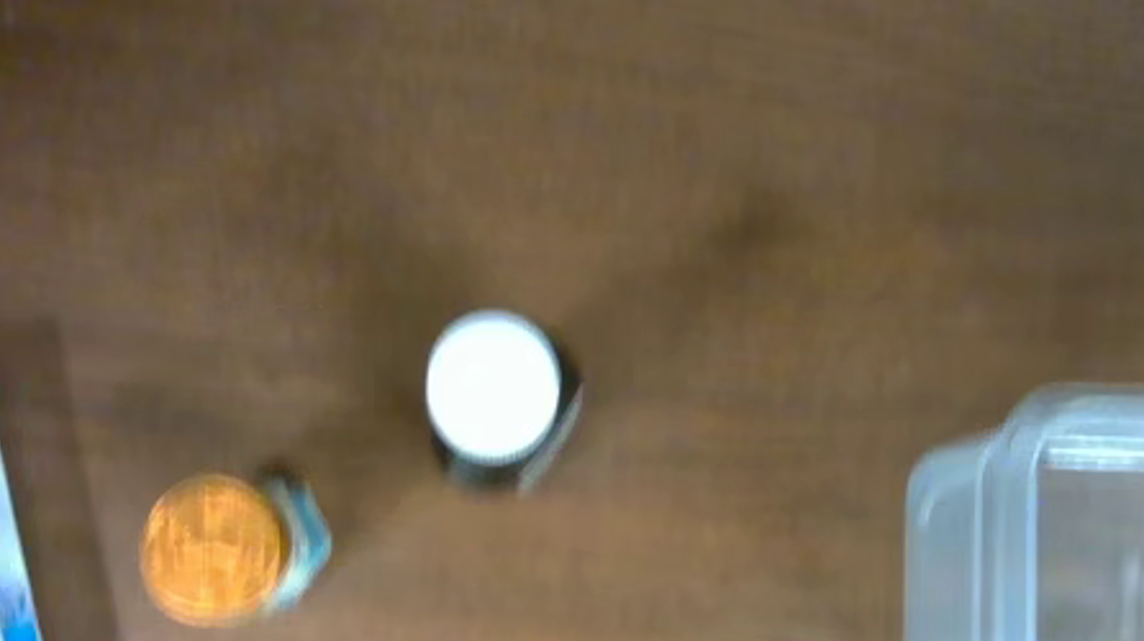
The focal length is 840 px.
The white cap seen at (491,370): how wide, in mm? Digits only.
30
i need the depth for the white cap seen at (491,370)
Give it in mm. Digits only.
192
